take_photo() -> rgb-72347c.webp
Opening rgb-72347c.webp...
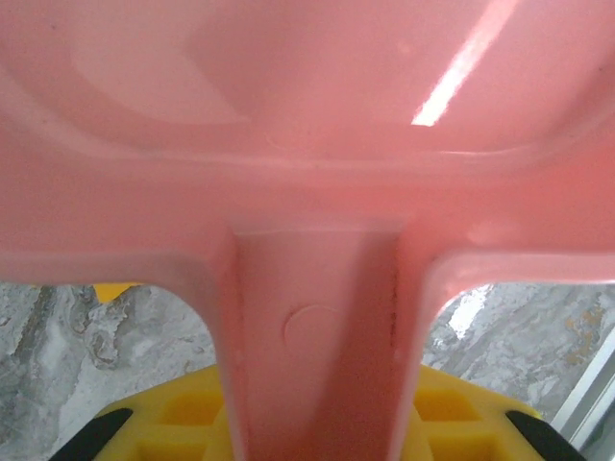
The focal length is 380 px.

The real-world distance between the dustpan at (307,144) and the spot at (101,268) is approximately 4.8 cm.
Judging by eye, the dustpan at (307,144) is 8.1 cm from the camera.
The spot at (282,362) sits 5.7 cm from the camera.
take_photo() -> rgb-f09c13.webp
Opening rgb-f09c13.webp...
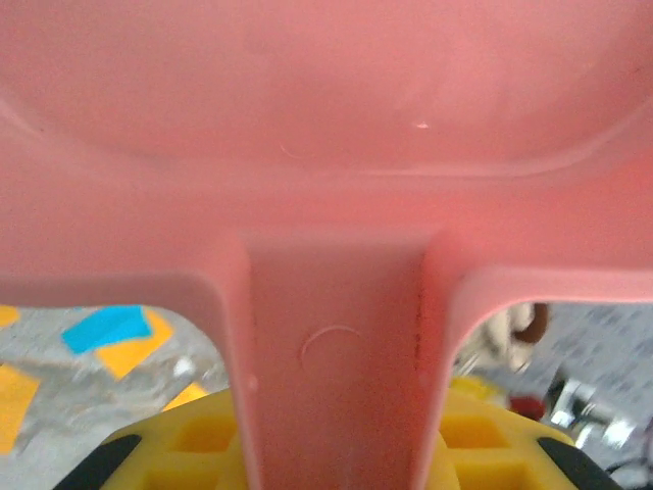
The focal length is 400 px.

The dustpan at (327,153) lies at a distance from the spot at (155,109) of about 3.0 cm.
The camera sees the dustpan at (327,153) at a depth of 7.0 cm.
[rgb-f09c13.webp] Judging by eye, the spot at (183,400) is 38.8 cm from the camera.
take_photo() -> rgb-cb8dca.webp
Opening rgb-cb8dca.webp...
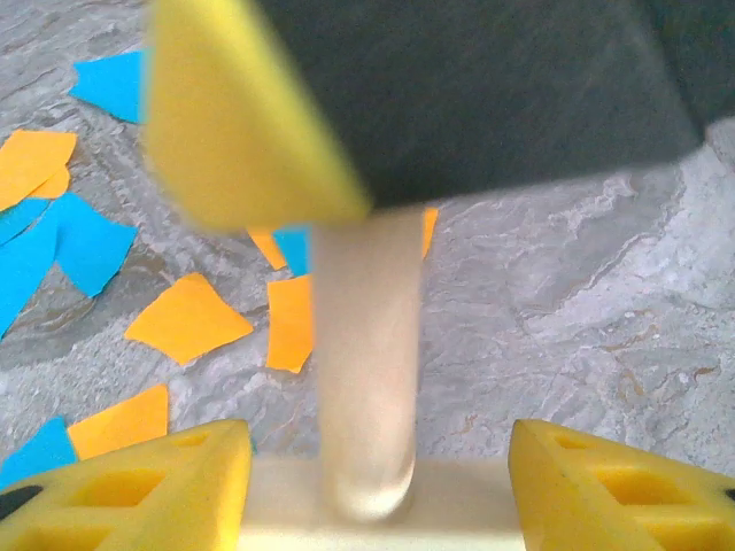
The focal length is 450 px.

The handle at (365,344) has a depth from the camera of 6.7 cm.
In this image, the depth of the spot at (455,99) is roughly 4.2 cm.
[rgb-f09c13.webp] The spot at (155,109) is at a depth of 6.8 cm.
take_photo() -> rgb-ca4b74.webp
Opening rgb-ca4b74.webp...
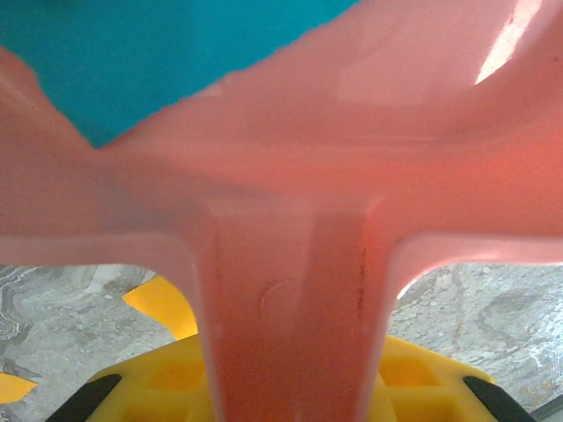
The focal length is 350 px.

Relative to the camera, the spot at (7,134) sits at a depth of 6.1 cm.
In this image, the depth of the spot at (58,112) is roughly 6.7 cm.
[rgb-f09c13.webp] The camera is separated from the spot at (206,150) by 7.0 cm.
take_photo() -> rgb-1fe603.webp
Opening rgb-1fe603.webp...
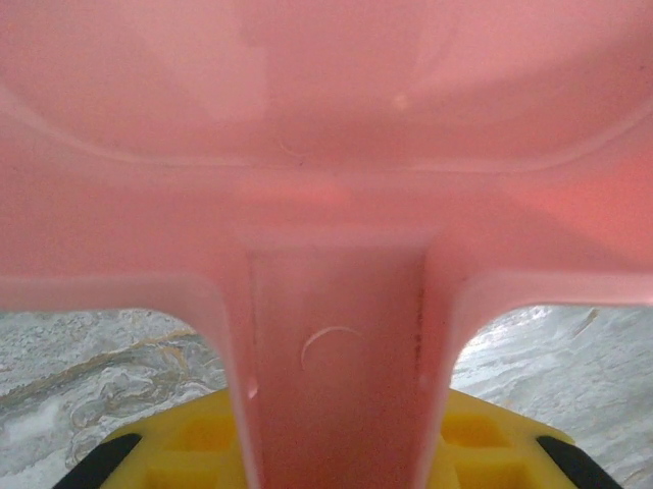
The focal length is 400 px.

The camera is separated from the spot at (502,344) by 26.7 cm.
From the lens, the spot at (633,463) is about 29.3 cm away.
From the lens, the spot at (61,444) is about 24.2 cm away.
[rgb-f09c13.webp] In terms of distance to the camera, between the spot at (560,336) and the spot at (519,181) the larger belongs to the spot at (560,336).
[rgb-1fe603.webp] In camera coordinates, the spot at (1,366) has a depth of 23.2 cm.
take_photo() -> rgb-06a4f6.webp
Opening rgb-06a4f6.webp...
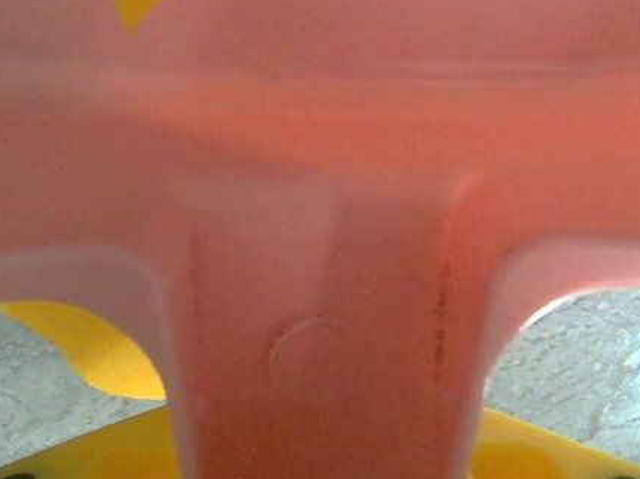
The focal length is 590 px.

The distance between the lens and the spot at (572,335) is 12.2 cm.
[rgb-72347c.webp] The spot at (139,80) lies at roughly 7.7 cm from the camera.
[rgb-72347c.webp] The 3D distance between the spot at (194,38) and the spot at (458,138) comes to 5.9 cm.
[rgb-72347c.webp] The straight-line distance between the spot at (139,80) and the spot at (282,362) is 6.3 cm.
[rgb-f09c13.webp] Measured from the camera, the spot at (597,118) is 6.7 cm away.
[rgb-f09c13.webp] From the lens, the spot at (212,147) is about 7.0 cm away.
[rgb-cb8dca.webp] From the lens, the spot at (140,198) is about 28.5 cm away.
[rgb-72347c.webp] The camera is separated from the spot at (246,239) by 5.3 cm.
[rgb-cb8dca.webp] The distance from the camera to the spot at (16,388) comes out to 23.1 cm.
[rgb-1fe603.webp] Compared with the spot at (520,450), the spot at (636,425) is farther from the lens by 22.9 cm.
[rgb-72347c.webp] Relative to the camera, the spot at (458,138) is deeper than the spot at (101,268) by 3.3 cm.
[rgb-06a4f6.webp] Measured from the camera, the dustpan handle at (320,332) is 5.4 cm away.
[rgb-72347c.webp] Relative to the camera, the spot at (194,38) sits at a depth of 7.4 cm.
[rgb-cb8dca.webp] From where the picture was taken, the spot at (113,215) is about 27.9 cm away.
